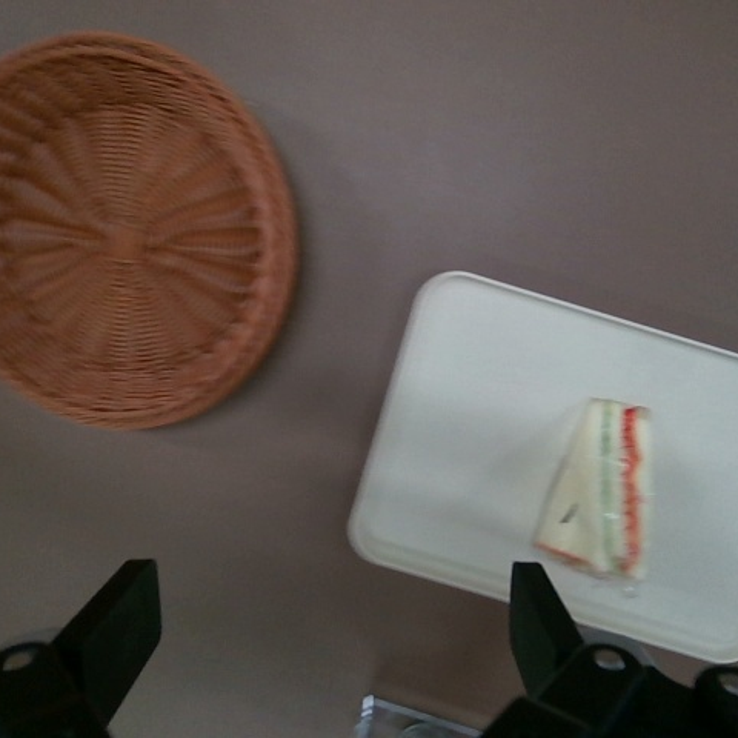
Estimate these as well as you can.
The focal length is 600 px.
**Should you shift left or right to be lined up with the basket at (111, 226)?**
In the photo, the basket at (111, 226) is found to the left of the gripper.

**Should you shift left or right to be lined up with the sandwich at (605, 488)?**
In the photo, the sandwich at (605, 488) is found to the right of the gripper.

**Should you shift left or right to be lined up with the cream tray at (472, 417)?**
In the photo, the cream tray at (472, 417) is found to the right of the gripper.

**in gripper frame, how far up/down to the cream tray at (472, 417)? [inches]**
The gripper's vertical error to the cream tray at (472, 417), expressed in its own frame, is 1.5 in down.

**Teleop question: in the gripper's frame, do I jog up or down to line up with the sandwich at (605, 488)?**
In the end effector's frame, pointing straight at the sandwich at (605, 488) requires the gripper to move down.

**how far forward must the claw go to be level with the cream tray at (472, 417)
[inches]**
Counting only the direction the gripper points, the cream tray at (472, 417) is ahead of the jaw tips by 13.5 in.

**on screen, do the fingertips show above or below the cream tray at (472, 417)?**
In the image, the fingertips are below the cream tray at (472, 417).

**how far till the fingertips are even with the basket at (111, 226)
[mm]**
The forward offset of the basket at (111, 226) from the gripper's fingertips along the gripper's axis is 350 mm.

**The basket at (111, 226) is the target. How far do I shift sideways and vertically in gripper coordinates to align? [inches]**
To center the basket at (111, 226) on the tool axis, the gripper moves 8.3 in left and 4.7 in up.

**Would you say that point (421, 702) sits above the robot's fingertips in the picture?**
No.

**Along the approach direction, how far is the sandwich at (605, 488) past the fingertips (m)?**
Along the gripper's pointing direction, the sandwich at (605, 488) lies ahead of the fingertips by 0.332 m.

